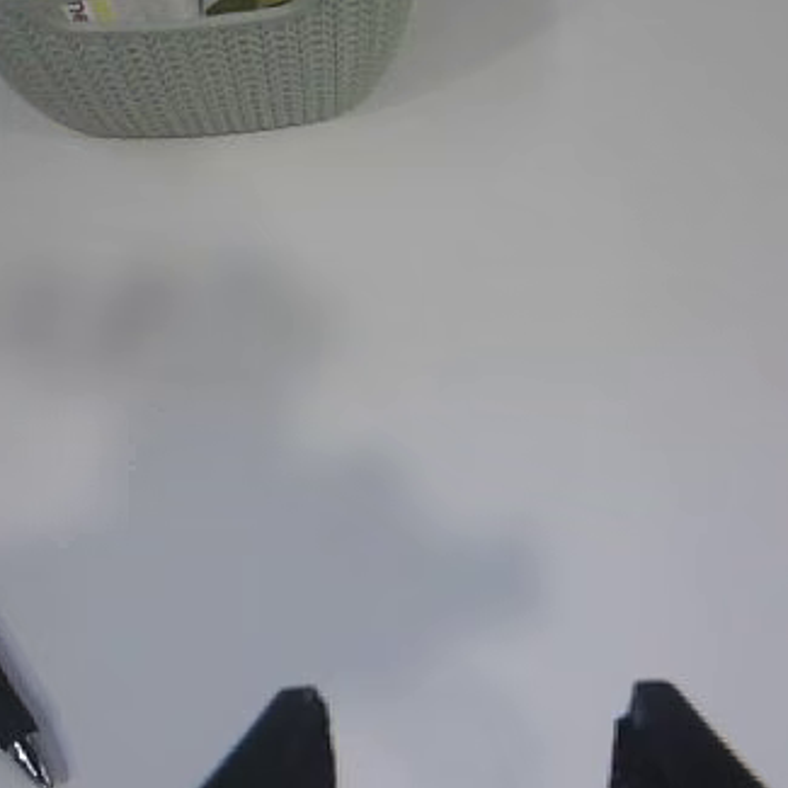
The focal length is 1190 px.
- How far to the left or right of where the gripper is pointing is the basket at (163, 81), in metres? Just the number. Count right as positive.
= -0.088
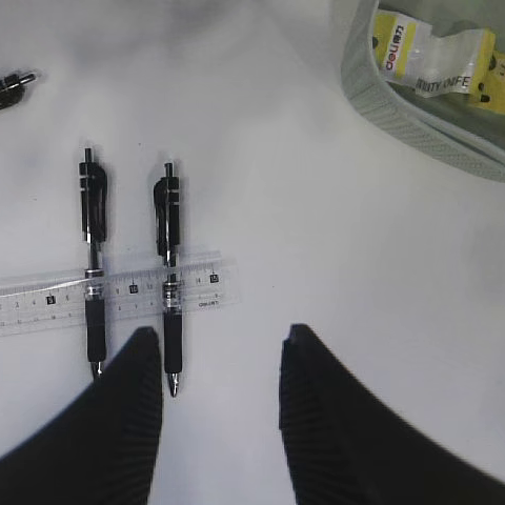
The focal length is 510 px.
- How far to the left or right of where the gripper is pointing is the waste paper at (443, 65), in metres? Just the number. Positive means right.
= 0.143
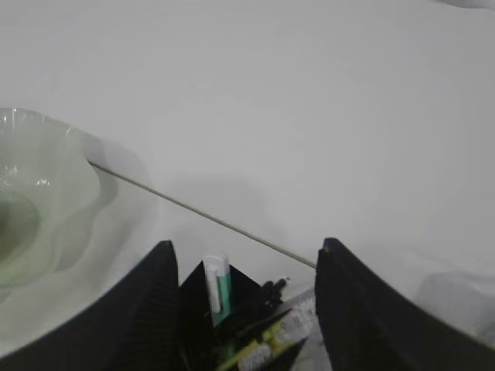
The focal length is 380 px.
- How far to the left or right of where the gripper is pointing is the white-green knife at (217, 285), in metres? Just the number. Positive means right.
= -0.015
